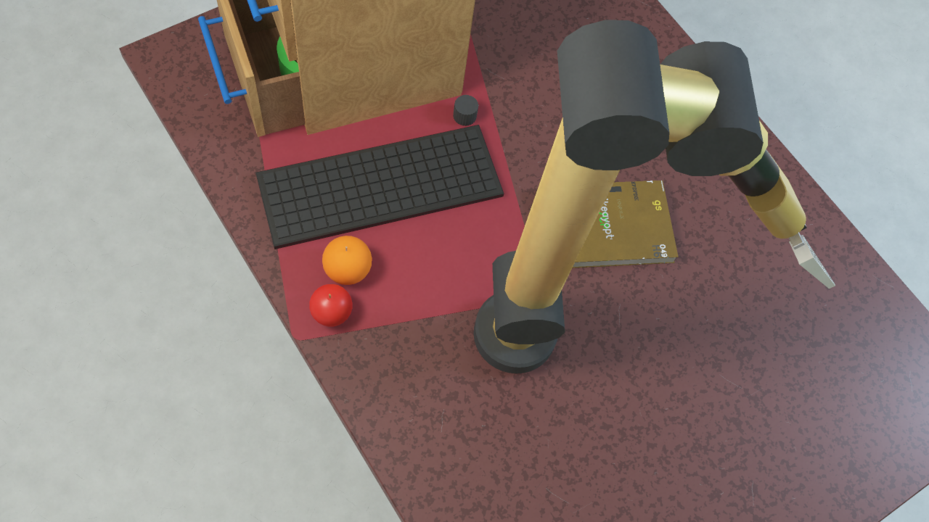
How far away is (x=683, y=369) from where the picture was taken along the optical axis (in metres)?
1.398

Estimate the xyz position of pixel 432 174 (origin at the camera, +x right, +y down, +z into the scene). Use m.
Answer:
(-0.050, -0.134, 1.481)

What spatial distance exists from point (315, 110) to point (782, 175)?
2.354ft

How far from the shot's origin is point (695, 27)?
2.761 m

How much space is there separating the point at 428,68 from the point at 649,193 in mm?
392

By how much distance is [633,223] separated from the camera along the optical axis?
147.0 cm

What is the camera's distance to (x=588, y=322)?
1.417 metres

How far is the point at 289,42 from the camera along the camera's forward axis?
4.324 ft

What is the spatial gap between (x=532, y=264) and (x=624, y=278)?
378 millimetres

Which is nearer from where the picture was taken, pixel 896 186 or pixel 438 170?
pixel 438 170

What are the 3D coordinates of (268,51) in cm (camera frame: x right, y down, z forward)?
(-31.7, -34.1, 156.0)

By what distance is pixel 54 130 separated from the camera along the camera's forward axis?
8.016 ft

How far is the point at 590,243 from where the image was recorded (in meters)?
1.450

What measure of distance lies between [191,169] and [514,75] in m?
0.544

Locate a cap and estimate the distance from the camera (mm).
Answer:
(465, 110), 1518 mm

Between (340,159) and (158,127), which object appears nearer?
(340,159)

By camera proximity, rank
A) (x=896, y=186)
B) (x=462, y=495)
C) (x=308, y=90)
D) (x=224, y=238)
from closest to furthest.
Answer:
(x=462, y=495) < (x=308, y=90) < (x=224, y=238) < (x=896, y=186)

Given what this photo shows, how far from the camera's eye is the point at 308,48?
132.3 centimetres
